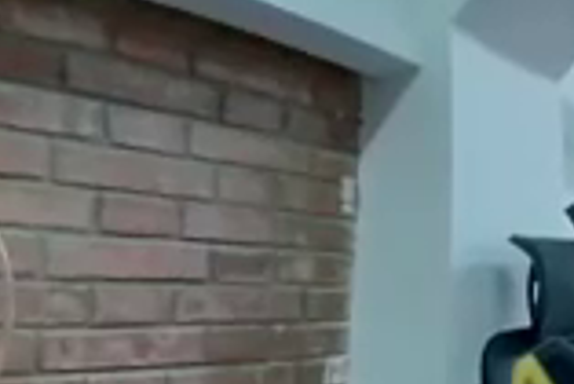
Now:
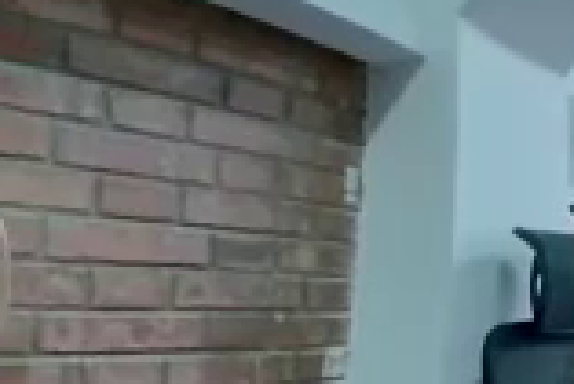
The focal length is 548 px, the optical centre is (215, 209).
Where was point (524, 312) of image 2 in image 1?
[522, 319]
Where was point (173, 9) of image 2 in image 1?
[169, 24]
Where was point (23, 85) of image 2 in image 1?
[20, 105]
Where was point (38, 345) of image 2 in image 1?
[41, 364]
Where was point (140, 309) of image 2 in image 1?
[141, 324]
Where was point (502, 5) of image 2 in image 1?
[496, 13]
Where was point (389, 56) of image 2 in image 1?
[384, 67]
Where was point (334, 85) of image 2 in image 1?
[329, 97]
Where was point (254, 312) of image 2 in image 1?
[254, 325]
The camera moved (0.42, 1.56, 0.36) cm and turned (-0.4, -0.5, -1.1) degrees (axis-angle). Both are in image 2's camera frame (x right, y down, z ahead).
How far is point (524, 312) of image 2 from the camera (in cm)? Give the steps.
In image 1: (522, 319)
Lens distortion: too large to triangulate
Estimated depth ≈ 88.1 cm
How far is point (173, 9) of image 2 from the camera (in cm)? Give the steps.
In image 1: (169, 24)
Lens distortion: too large to triangulate
Estimated depth ≈ 74.9 cm
